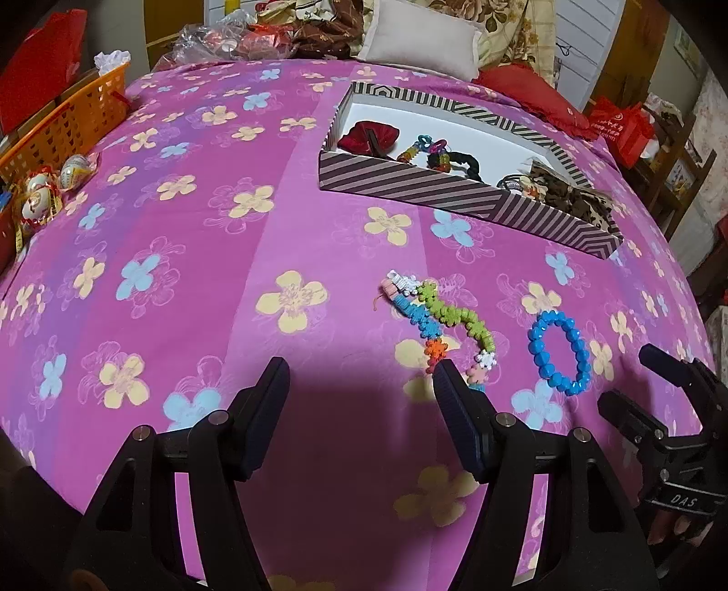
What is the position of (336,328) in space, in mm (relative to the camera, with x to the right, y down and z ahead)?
(-13, 17, 155)

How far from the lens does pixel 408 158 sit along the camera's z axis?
246 millimetres

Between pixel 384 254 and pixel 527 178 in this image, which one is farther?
pixel 527 178

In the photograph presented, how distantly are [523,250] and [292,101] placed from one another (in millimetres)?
350

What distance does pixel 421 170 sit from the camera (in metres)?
0.19

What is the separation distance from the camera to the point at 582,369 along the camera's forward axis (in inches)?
5.99

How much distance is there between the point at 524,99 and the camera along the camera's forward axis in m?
0.54

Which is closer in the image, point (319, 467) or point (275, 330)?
point (319, 467)

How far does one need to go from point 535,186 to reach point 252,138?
0.32 m

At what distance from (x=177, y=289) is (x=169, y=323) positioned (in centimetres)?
2.5

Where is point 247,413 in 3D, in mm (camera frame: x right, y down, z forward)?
(-36, 37, 78)

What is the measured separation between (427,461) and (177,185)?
0.955 ft

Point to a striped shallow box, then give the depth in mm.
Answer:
(455, 193), 202 mm

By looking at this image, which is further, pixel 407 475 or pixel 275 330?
pixel 275 330

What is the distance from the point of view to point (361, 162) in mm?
189

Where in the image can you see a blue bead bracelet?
[558,353]

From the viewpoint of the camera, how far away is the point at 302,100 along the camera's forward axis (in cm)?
32.2

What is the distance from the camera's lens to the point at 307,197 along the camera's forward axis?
8.24 inches

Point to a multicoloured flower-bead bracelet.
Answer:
(443, 325)

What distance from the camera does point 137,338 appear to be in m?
0.13
